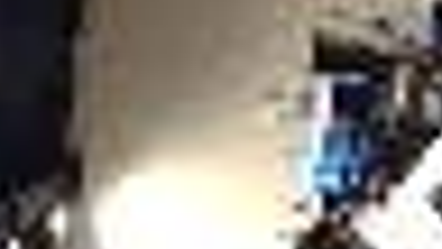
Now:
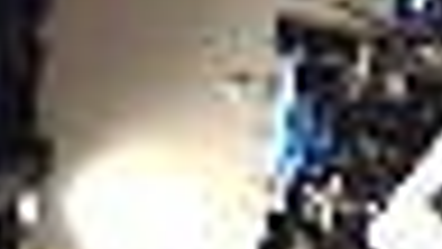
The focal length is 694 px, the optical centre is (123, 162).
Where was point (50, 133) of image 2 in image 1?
[81, 150]
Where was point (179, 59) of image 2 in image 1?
[213, 78]
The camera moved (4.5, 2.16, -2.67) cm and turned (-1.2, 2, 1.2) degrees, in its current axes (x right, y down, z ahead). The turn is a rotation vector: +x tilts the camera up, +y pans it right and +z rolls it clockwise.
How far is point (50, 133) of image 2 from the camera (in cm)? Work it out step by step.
In image 1: (81, 150)
Lens distortion: small
Without the rotation = (81, 150) rotated by (1.2, -2, -1.2) degrees = (56, 137)
Shift in x = 56 − 50 = 6 px, too small to triangulate
Depth by eye ≈ 588.9 cm
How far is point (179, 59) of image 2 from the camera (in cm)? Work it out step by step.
In image 1: (213, 78)
Lens distortion: small
Without the rotation = (213, 78) rotated by (1.2, -2, -1.2) degrees = (187, 62)
Shift in x = 187 − 179 = 8 px, too small to triangulate
Depth by eye ≈ 537.2 cm
